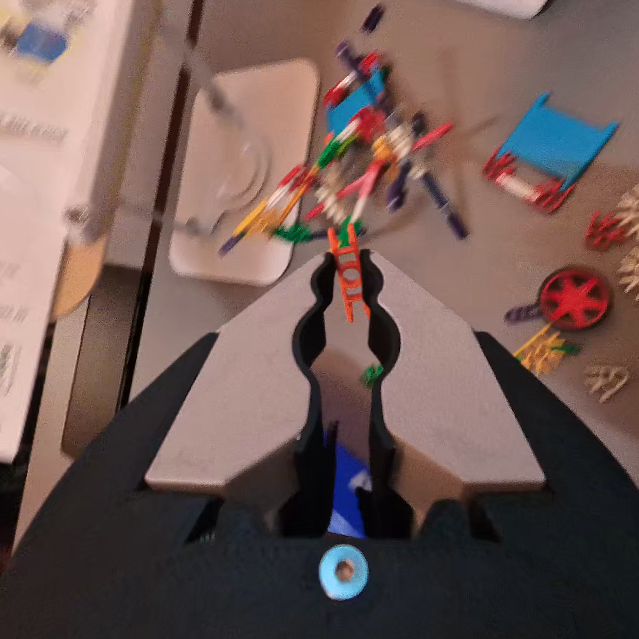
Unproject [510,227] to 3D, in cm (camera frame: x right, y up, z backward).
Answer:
(14.6, 7.1, -28.6)

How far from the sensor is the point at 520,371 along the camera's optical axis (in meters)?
0.082

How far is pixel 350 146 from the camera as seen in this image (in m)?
0.358

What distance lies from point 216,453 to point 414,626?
0.039 meters

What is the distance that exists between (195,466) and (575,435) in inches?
2.60

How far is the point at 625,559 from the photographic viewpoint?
5.3 centimetres

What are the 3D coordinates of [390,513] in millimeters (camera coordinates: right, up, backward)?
(52, -137, -290)

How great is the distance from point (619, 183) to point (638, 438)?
0.169 meters

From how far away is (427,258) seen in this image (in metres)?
0.318

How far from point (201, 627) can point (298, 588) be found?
1.1cm

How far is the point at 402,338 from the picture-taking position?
0.092 m

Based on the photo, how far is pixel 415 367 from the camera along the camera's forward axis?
84mm

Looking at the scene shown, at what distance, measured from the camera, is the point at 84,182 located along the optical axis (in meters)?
0.248

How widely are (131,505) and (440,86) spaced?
36.4 centimetres

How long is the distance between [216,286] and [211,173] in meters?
0.124

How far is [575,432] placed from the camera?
0.227 ft

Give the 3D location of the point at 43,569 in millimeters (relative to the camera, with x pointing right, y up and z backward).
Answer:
(-36, -33, -58)

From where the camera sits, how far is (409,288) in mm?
110
